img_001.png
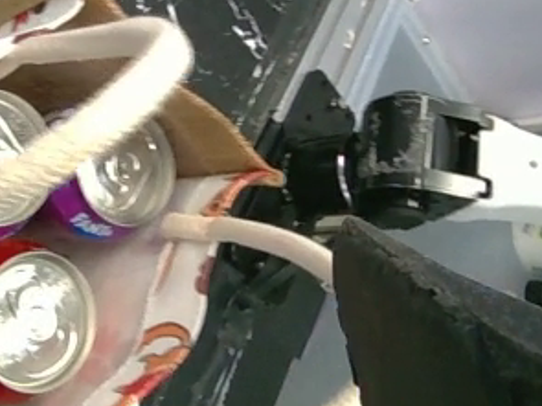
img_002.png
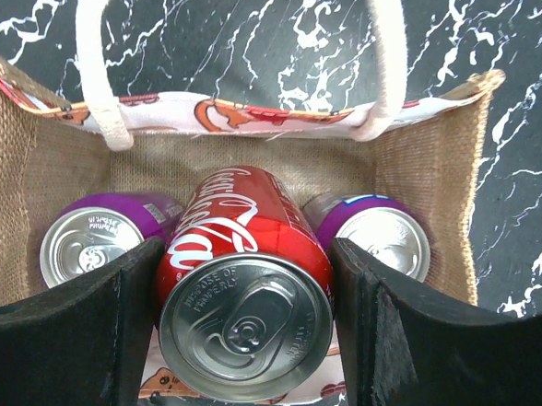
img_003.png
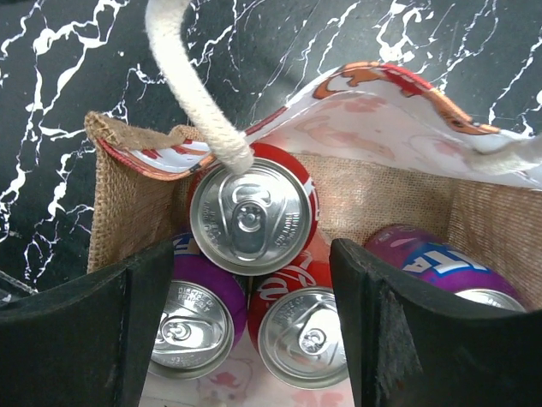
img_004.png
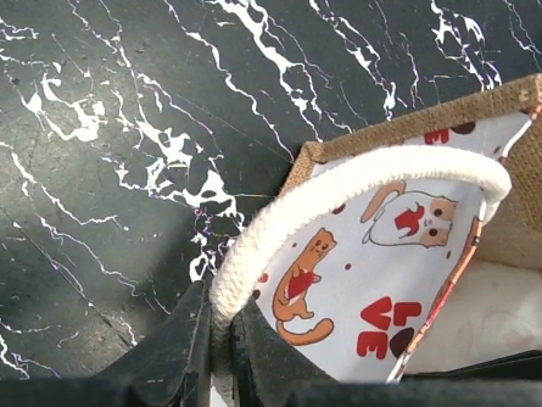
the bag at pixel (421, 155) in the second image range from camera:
7.5 inches.
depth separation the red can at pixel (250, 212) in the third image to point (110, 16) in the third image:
3.7 inches.
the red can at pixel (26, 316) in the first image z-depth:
10.5 inches.
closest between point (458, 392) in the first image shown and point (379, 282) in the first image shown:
Point (458, 392) in the first image shown.
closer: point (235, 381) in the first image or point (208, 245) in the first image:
Point (208, 245) in the first image.
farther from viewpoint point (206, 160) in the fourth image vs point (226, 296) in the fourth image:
Point (206, 160) in the fourth image.
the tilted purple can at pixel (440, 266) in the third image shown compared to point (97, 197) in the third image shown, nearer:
Point (97, 197) in the third image shown.
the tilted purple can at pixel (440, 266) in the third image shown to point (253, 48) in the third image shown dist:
7.5 inches.
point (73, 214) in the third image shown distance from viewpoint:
10.6 inches.
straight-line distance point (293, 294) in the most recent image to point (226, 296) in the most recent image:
4.1 inches.
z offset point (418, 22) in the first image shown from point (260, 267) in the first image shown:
9.7 inches.
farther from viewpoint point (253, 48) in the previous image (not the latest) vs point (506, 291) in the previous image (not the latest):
Point (253, 48) in the previous image (not the latest).
